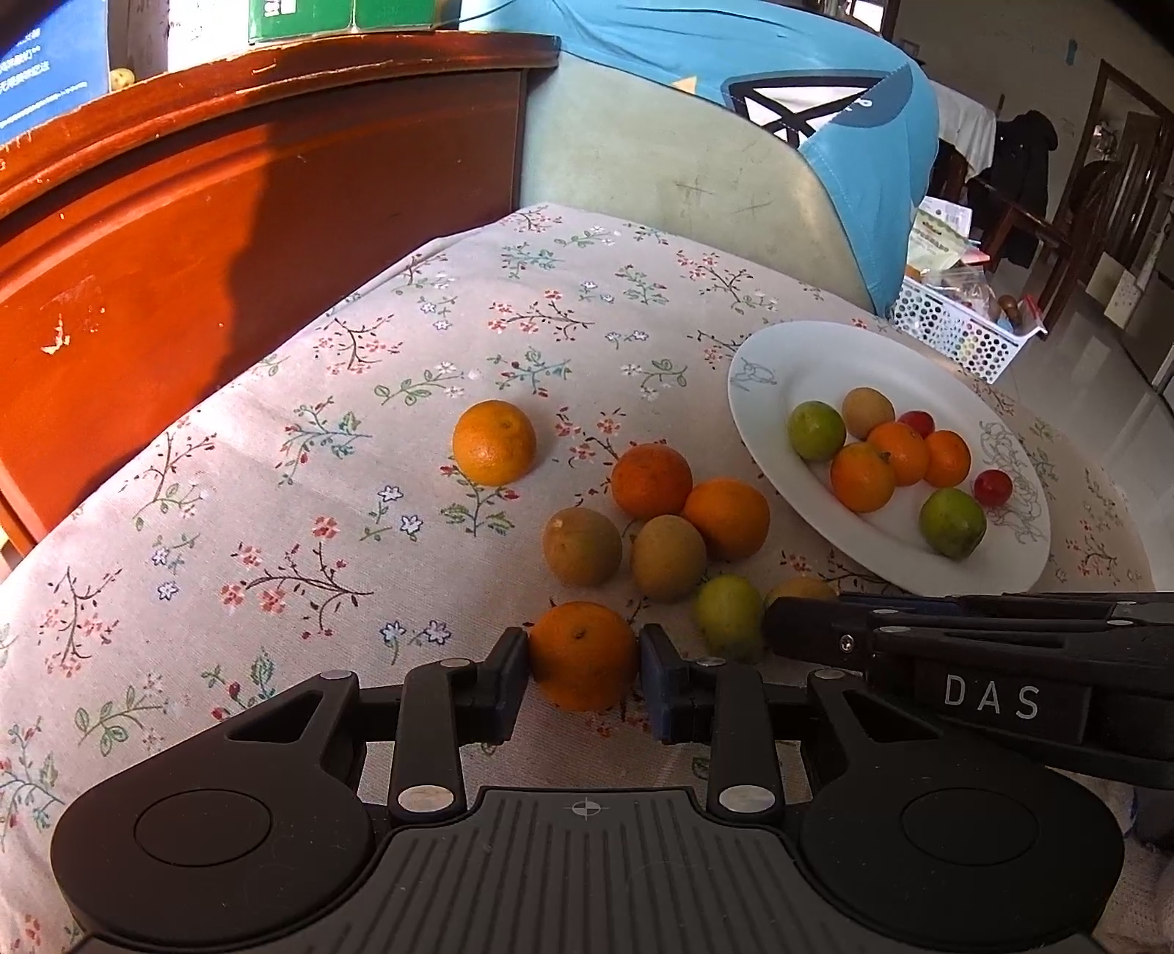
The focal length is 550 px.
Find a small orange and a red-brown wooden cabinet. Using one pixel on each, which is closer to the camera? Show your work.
Small orange: at (583, 649), depth: about 14.8 cm
Red-brown wooden cabinet: at (220, 220), depth: about 20.2 cm
Depths: 14.8 < 20.2
Closer to the camera: small orange
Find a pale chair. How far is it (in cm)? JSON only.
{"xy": [660, 161], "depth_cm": 36.7}
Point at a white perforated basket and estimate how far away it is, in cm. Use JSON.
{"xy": [954, 330], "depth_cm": 101.6}
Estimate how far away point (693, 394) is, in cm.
27.8
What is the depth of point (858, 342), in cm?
31.3
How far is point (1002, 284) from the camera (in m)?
1.75
